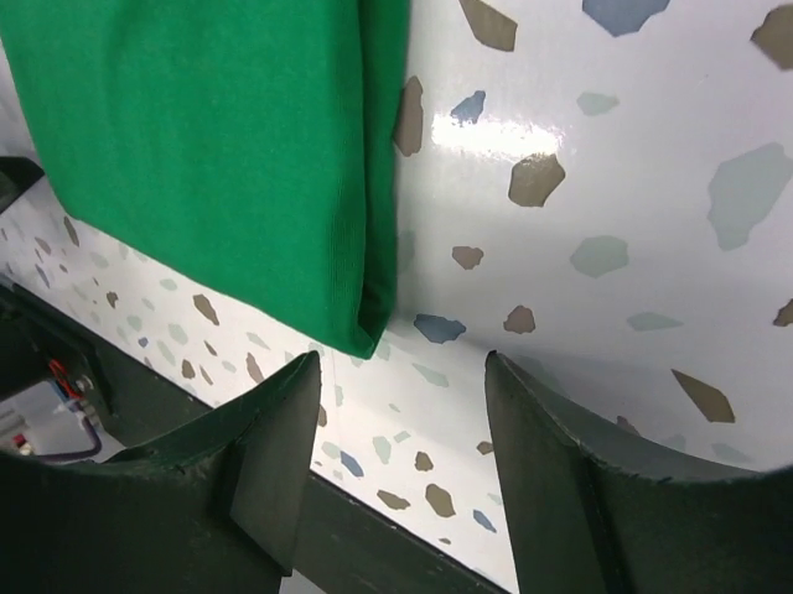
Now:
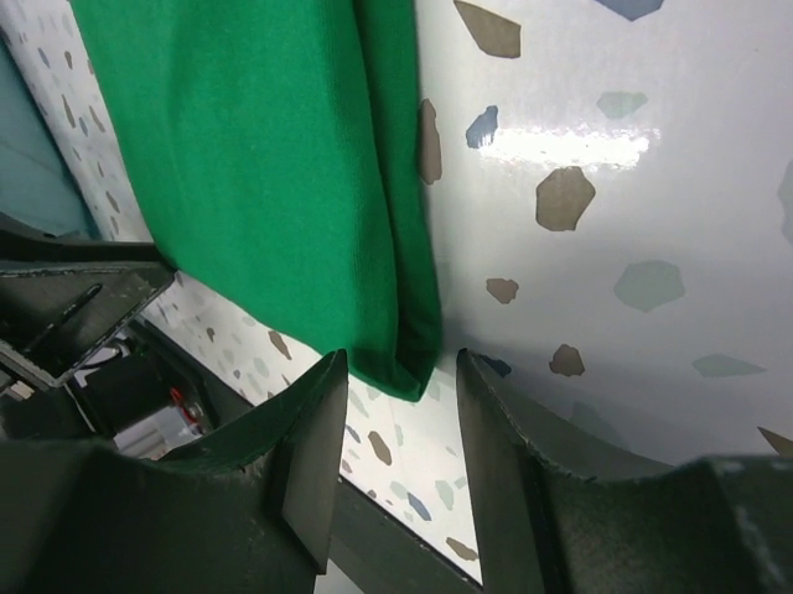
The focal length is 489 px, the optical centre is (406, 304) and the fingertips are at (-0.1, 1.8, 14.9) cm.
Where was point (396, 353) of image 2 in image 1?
[358, 316]
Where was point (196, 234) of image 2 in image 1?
[122, 188]
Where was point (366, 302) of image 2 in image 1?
[337, 265]
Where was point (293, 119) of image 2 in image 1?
[272, 80]
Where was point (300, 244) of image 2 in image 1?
[262, 204]
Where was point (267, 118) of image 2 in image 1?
[237, 74]
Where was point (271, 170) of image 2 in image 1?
[236, 127]
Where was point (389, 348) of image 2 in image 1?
[353, 311]
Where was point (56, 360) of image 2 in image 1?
out of view
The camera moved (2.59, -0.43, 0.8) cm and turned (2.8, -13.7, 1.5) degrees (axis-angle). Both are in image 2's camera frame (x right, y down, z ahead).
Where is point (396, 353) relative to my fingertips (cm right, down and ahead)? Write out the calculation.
Same point in image 1: (358, 316)
Lens distortion: small
Corrected for the turn = (358, 316) rotated by (-2.8, 13.7, -1.5) degrees = (476, 340)
Parallax in x = 476 - 396 = 80 px
Pixels from centre = 476 - 406 = 70 px
Depth = (focal length × move right - pixels from centre × move ahead) / parallax = (489 × 2.59 - 70 × 0.8) / 80 = (1266.51 - 56) / 80 = 1210.51 / 80 = 15.1 cm
Right of the camera = (x - centre x) × depth / focal length = (396 - 406) × 15.1 / 489 = -0.3 cm
Down from the camera = (y - centre y) × depth / focal length = (353 - 304) × 15.1 / 489 = 1.5 cm
Offset = (right, down, depth) - fingertips = (-0.3, 1.5, 15.1) - (-0.1, 1.8, 14.9) = (-0.2, -0.3, 0.2) cm
Would closing now pinch that exact spot? yes
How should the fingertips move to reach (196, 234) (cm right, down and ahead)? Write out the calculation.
Same point in image 1: (122, 188)
Lens distortion: small
Corrected for the turn = (122, 188) rotated by (-2.8, 13.7, -1.5) degrees = (261, 228)
Parallax in x = 261 - 196 = 65 px
Pixels from centre = 261 - 406 = -145 px
Depth = (focal length × move right - pixels from centre × move ahead) / parallax = (489 × 2.59 - (-145) × 0.8) / 65 = (1266.51 - (-116)) / 65 = 1382.51 / 65 = 21.3 cm
Right of the camera = (x - centre x) × depth / focal length = (196 - 406) × 21.3 / 489 = -9.1 cm
Down from the camera = (y - centre y) × depth / focal length = (234 - 304) × 21.3 / 489 = -3.0 cm
Offset = (right, down, depth) - fingertips = (-9.1, -3.0, 21.3) - (-0.1, 1.8, 14.9) = (-9.0, -4.8, 6.4) cm
Would closing now pinch that exact spot? no
